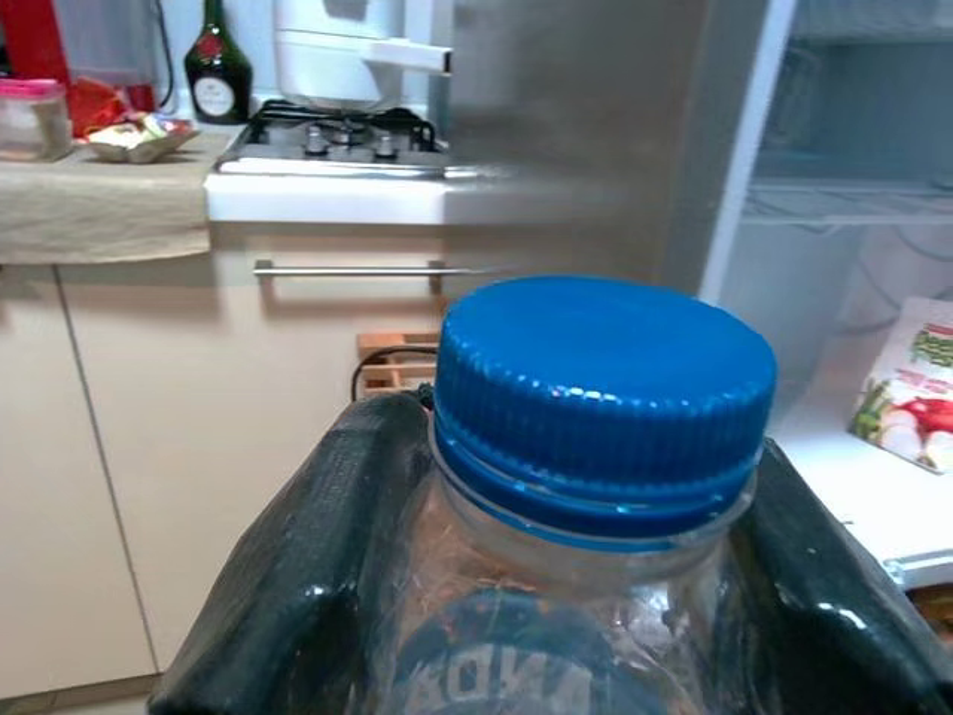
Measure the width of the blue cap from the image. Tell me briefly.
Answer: Close to 3.4 cm.
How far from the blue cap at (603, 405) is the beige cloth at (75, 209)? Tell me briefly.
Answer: About 63.4 cm, straight-line.
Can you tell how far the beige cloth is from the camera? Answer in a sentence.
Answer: The beige cloth sits about 54.3 cm away.
